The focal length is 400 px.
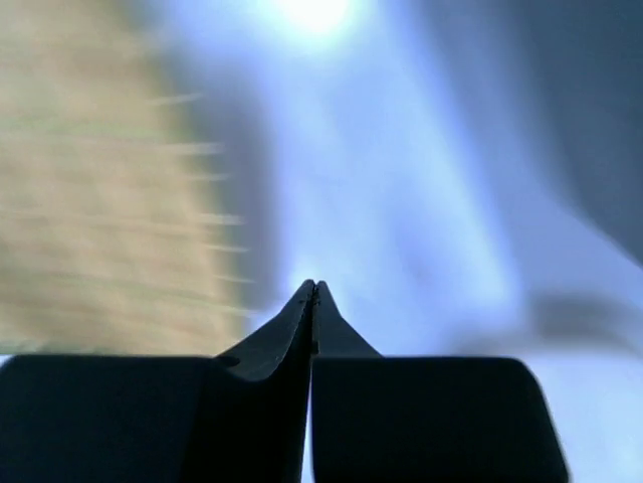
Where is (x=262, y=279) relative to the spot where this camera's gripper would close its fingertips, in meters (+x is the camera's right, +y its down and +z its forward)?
(-0.034, 0.005, 0.085)

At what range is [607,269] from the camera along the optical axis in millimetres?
232

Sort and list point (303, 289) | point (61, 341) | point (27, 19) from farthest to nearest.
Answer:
point (61, 341) → point (27, 19) → point (303, 289)

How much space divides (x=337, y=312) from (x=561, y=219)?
0.565 ft

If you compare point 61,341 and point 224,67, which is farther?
point 61,341

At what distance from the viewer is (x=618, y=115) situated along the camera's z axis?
7.79 inches

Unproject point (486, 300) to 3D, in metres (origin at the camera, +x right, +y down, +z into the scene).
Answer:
(0.095, 0.038, 0.240)

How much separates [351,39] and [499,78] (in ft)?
0.249

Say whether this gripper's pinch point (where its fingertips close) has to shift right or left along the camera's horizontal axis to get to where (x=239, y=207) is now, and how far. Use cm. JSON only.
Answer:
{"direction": "left", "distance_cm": 4.4}

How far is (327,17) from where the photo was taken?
7.25 inches

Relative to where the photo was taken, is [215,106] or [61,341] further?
[61,341]

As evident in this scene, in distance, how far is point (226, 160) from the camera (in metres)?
0.209

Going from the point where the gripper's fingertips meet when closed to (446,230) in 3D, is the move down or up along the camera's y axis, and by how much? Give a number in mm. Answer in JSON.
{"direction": "up", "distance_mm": 23}

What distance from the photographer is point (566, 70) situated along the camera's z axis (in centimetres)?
19.1

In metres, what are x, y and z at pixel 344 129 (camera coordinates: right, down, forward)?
(0.007, -0.056, 0.203)

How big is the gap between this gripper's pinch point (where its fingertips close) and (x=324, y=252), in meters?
0.080

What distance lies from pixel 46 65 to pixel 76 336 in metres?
0.160

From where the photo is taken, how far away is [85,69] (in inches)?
7.55

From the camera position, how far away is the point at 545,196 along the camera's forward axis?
0.707 ft

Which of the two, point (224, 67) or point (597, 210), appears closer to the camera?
point (224, 67)

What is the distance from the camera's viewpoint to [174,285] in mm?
234

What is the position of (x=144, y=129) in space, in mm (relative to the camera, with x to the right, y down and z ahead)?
(-96, -56, 202)

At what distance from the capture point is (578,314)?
0.798 feet

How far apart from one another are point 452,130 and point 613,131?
8.3cm

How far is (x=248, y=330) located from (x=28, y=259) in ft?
0.445

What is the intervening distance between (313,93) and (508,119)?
0.100m

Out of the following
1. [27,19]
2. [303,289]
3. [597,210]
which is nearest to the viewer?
[303,289]
